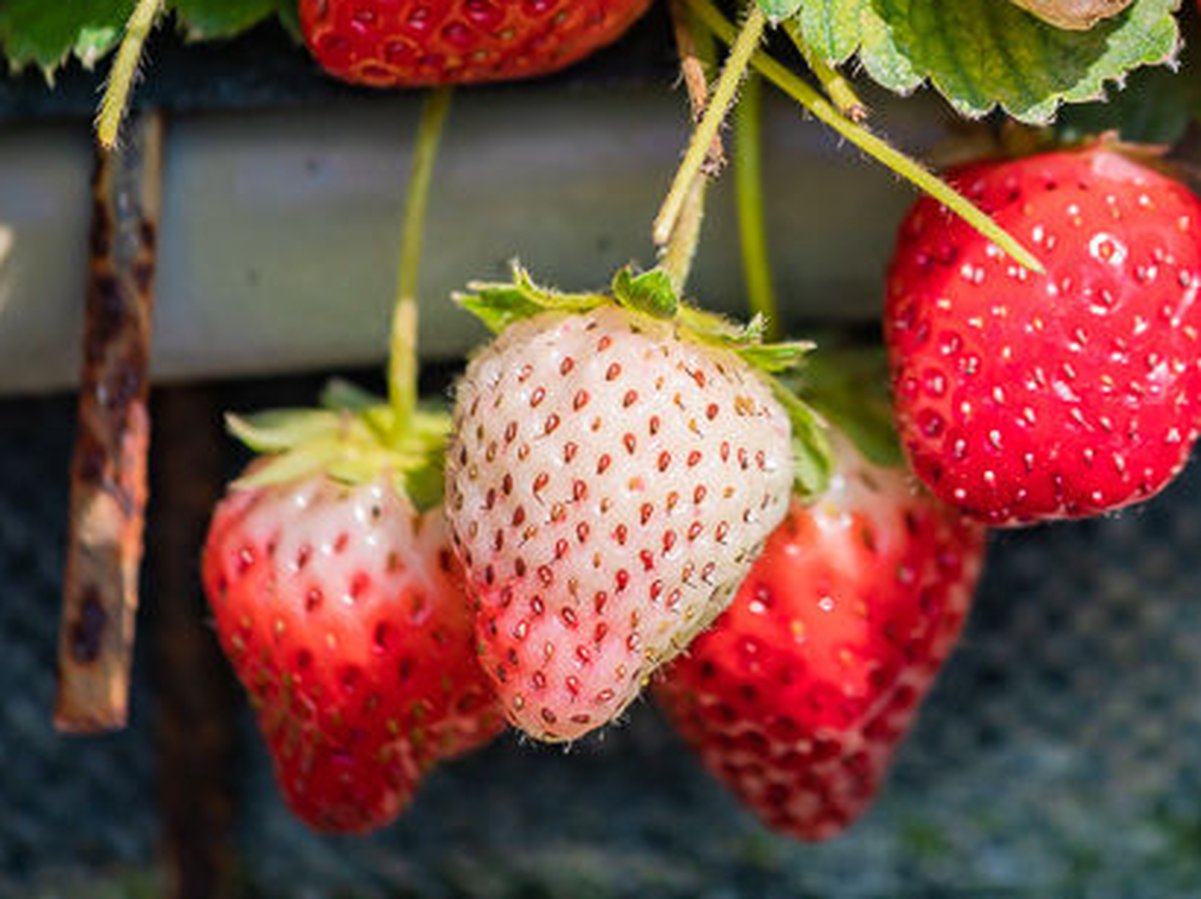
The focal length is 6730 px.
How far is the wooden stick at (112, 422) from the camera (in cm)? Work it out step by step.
Edge pixels: (135, 122), (92, 731)
Actual size: about 5.1 cm
Size in the image = sqrt((135 - 92)^2 + (731 - 122)^2) = 611 px
Distance = focal length * actual size / size in the image = 6730 * 5.1 / 611 = 56.2 cm
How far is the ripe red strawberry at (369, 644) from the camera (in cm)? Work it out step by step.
Edge pixels: (291, 409), (367, 833)
Actual size: about 3.6 cm
Size in the image = sqrt((367 - 291)^2 + (833 - 409)^2) = 431 px
Distance = focal length * actual size / size in the image = 6730 * 3.6 / 431 = 56.2 cm
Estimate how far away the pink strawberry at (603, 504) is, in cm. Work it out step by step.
Edge pixels: (621, 274), (618, 716)
Actual size: about 3.5 cm
Size in the image = sqrt((621 - 618)^2 + (716 - 274)^2) = 442 px
Distance = focal length * actual size / size in the image = 6730 * 3.5 / 442 = 53.3 cm
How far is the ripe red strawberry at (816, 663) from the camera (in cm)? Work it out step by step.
Edge pixels: (945, 504), (727, 787)
Actual size: about 3.0 cm
Size in the image = sqrt((945 - 727)^2 + (787 - 504)^2) = 357 px
Distance = focal length * actual size / size in the image = 6730 * 3.0 / 357 = 56.6 cm
